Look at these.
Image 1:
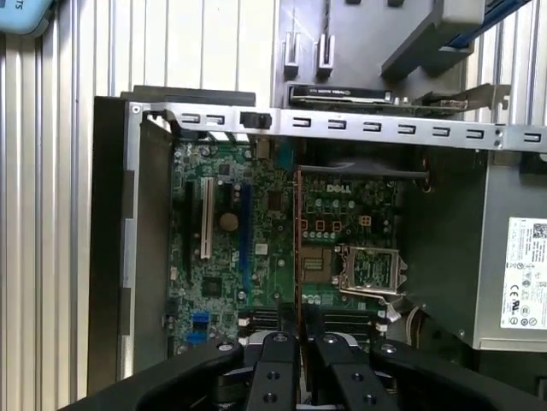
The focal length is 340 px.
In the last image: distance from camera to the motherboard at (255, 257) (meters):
0.37
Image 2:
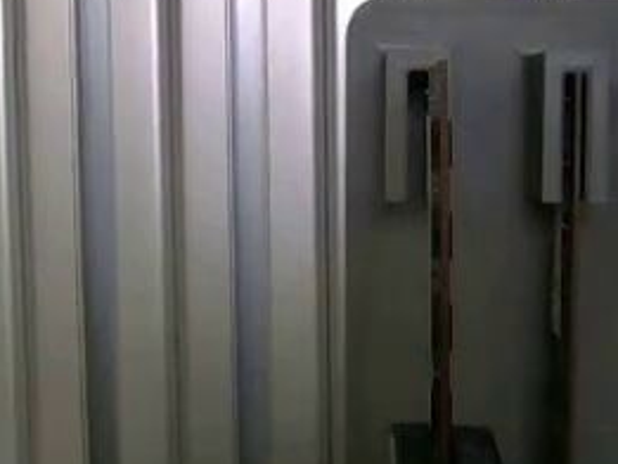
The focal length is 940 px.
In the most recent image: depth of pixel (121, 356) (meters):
0.25
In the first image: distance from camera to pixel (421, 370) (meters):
0.09
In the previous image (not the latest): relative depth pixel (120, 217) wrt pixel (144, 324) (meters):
-0.10
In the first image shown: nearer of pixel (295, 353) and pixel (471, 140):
pixel (295, 353)
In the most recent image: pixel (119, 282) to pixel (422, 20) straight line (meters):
0.10
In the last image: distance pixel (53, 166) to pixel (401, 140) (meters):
0.09
